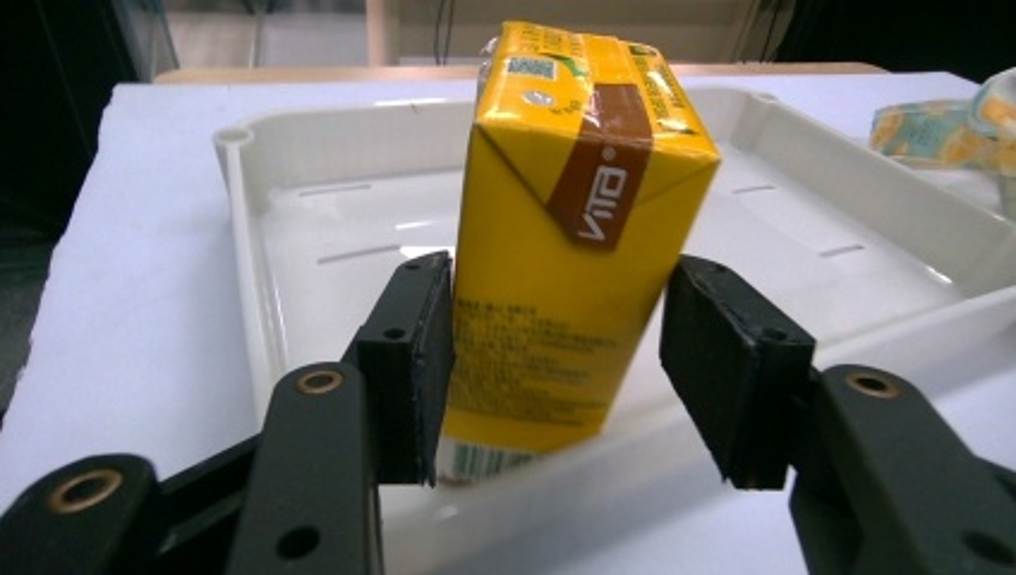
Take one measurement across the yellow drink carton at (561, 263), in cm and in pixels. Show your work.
Physical span: about 3.9 cm
Edges: (457, 248), (667, 280)
Apparent span = sqrt((667 - 457)^2 + (280 - 248)^2) = 212 px
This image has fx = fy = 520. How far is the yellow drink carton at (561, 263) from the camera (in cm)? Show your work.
Distance = focal length * physical span / apparent span = 520 * 3.9 / 212 = 9.6 cm
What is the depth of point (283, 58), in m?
2.157
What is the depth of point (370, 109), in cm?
25.6
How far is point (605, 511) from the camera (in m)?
0.152
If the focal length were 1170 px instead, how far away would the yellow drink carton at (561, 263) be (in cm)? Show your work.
Distance = focal length * physical span / apparent span = 1170 * 3.9 / 212 = 21.5 cm
